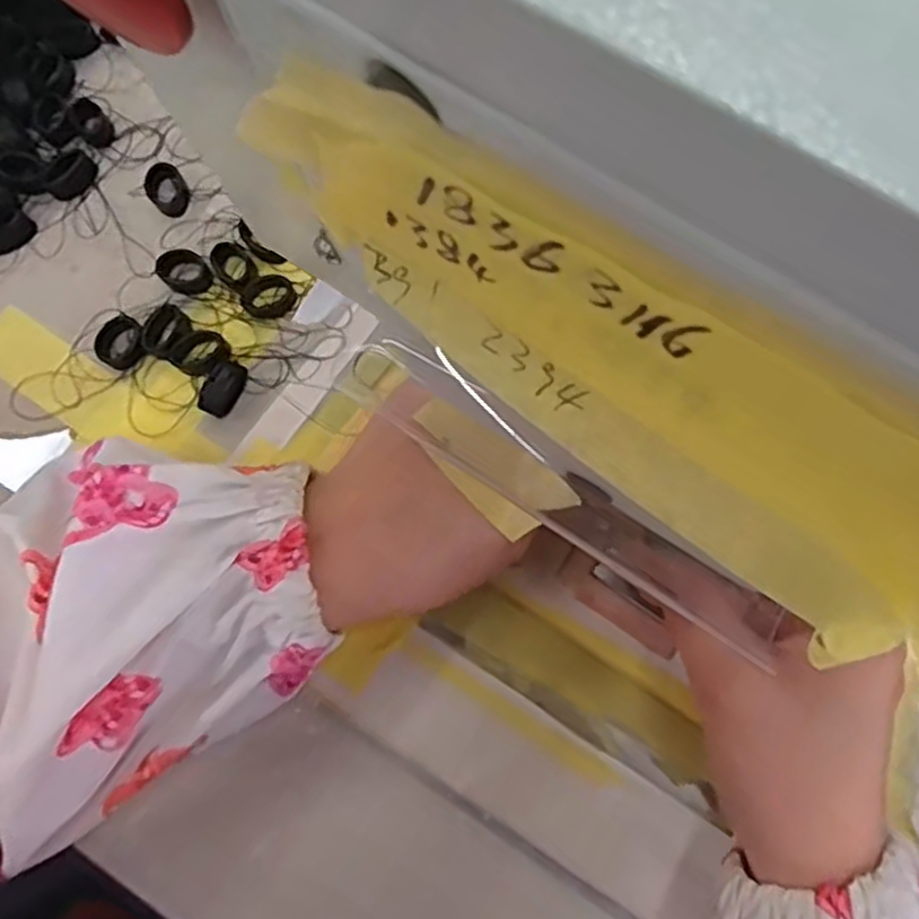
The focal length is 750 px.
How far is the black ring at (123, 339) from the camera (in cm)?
29.3
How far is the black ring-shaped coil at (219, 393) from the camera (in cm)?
29.0
